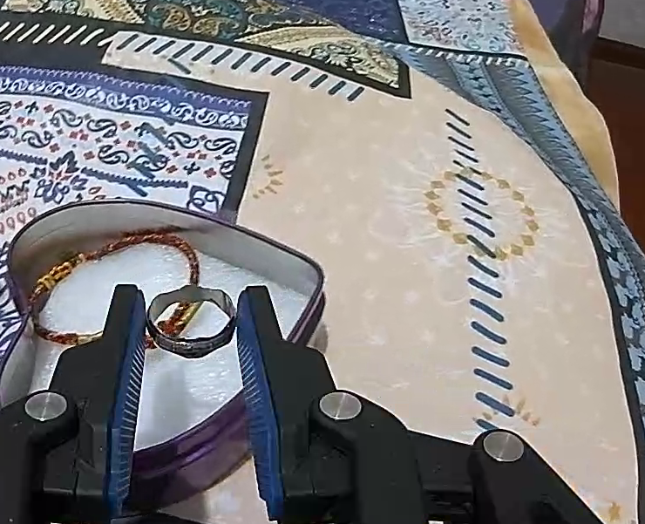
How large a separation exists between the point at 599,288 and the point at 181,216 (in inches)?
6.93

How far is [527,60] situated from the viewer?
0.467 m

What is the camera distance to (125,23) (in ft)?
0.818

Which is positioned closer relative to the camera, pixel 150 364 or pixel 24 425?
pixel 24 425

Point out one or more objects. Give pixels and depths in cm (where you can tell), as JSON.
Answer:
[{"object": "metal ring", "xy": [187, 332]}, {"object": "white-padded jewelry tin", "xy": [308, 292], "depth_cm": 16.2}, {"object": "bed", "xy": [418, 188], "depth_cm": 23.3}]

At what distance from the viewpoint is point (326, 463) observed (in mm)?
78

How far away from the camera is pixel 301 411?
8.5cm

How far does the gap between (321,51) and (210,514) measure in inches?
8.99

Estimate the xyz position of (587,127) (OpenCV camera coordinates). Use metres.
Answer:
(0.241, -0.103, 0.426)

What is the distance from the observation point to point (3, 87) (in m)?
0.225

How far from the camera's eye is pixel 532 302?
202 millimetres

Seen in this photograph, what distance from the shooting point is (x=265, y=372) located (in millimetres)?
93

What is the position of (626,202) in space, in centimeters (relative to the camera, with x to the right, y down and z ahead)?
(75.1, -10.4, 115.9)

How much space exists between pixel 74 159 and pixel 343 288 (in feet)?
0.423

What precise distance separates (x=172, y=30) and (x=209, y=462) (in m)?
0.215

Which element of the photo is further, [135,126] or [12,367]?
[135,126]

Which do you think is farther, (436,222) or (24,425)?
(436,222)

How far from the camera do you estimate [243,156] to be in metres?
0.227
